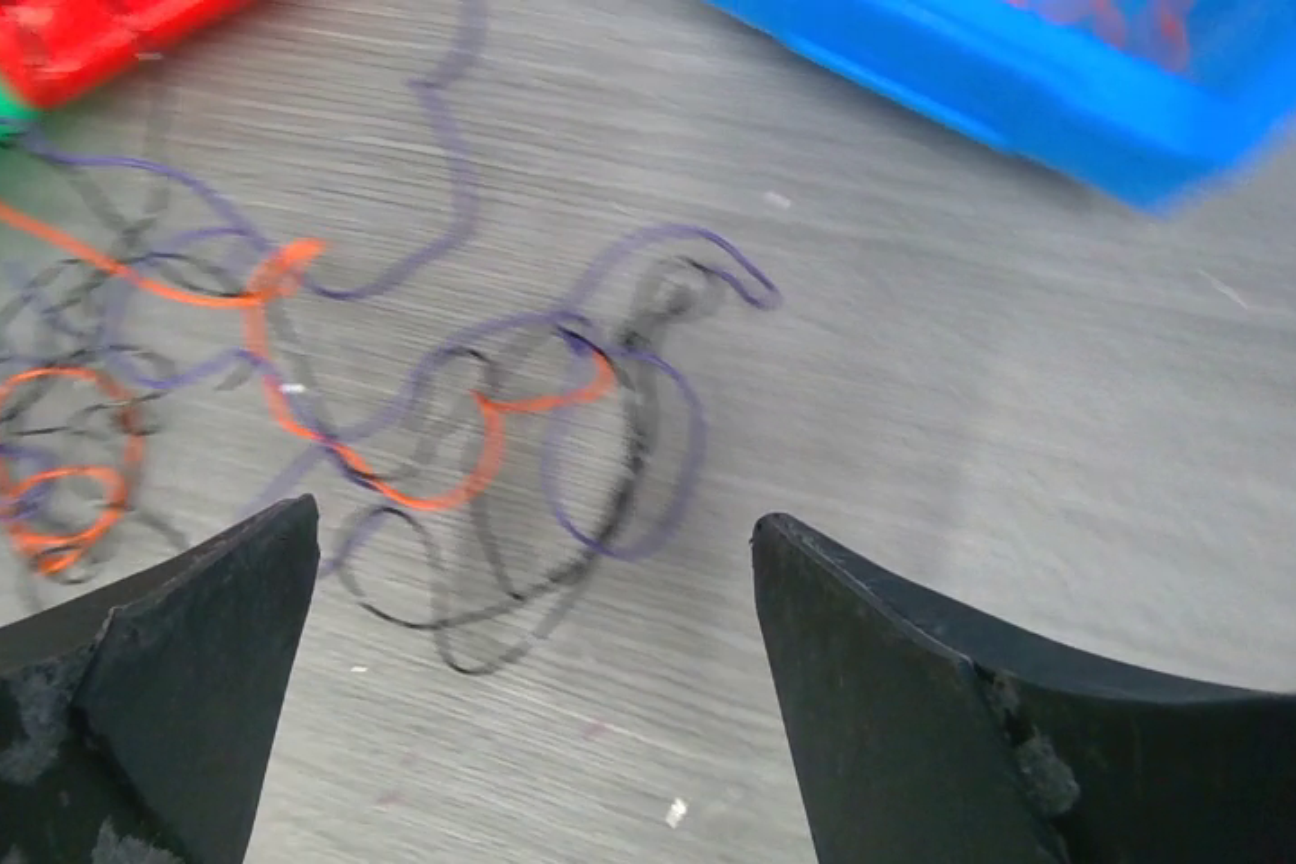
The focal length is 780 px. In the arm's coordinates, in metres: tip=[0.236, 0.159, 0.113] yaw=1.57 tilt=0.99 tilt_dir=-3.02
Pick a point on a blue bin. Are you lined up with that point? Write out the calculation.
Blue bin: pixel (1138, 90)
Spot straight below the gripper: (592, 517)
Offset right in the picture ≈ 0.135 m
Offset up in the picture ≈ 0.101 m
Picture right, in the arm's axes = (cos(yaw), sin(yaw)) = (cos(1.57), sin(1.57)) = (0.001, 1.000)
Picture up, in the arm's axes = (-sin(yaw), cos(yaw)) = (-1.000, 0.001)
Move = offset right × picture right + offset up × picture up = 0.135 × (0.001, 1.000) + 0.101 × (-1.000, 0.001) = (-0.101, 0.135) m
Goal = tip + move = (0.236, 0.159) + (-0.101, 0.135) = (0.135, 0.294) m
Length of the move = √((-0.101)² + 0.135²) = 0.169 m
Lined up (within 0.02 m)? 0.169 ≥ 0.02, so no
